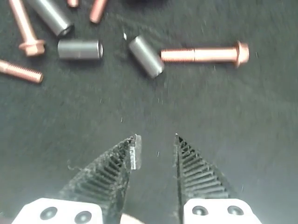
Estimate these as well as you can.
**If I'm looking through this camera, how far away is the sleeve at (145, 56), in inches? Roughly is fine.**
7

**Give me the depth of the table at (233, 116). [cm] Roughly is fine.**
21

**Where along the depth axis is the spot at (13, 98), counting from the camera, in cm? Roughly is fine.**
21

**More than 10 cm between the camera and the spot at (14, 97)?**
Yes.

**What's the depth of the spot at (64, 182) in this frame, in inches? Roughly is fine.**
9

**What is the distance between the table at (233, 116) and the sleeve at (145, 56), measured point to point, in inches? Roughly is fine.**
4

